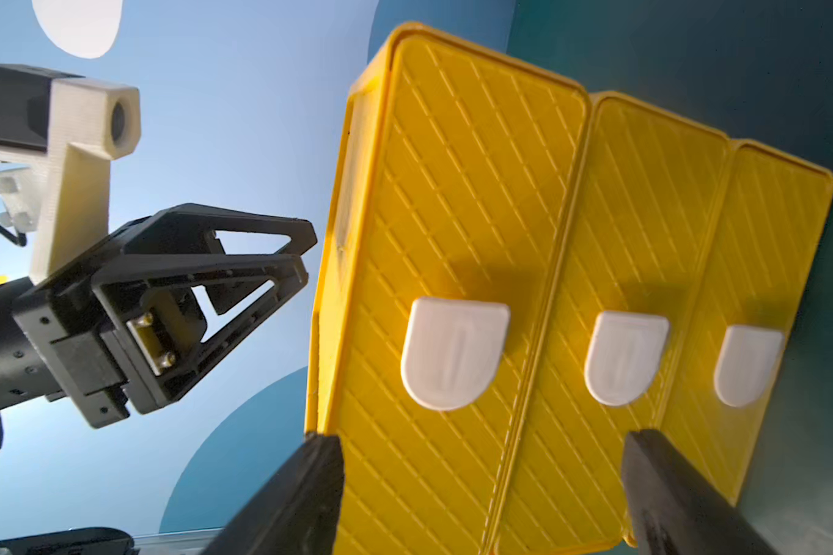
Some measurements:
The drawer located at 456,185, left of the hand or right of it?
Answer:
The drawer located at 456,185? left.
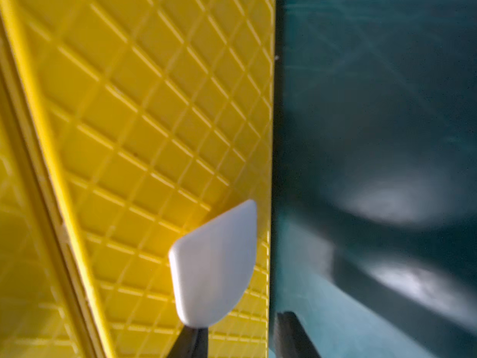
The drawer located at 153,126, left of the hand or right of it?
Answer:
The drawer located at 153,126? left.
